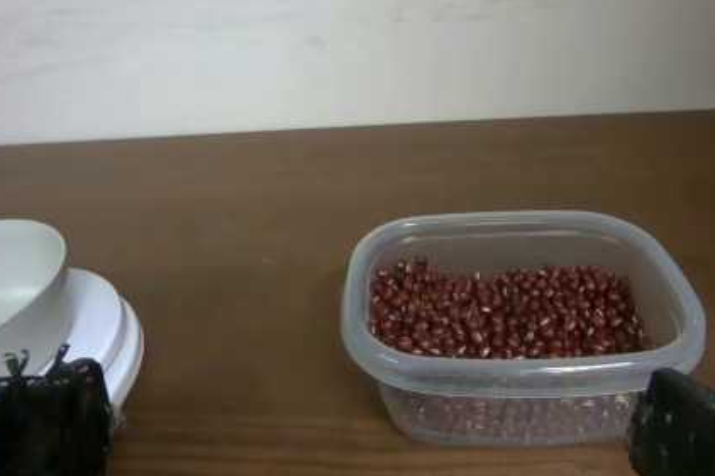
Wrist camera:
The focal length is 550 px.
Prompt: In end-effector terms, how much left/right and up/down until the tool tip points at the bowl at pixel x=473, y=402?
Response: 0.040 m to the right and 0.113 m down.

Prompt: how much further forward from the fingertips to the bowl at pixel x=473, y=402
Response: 0.109 m.

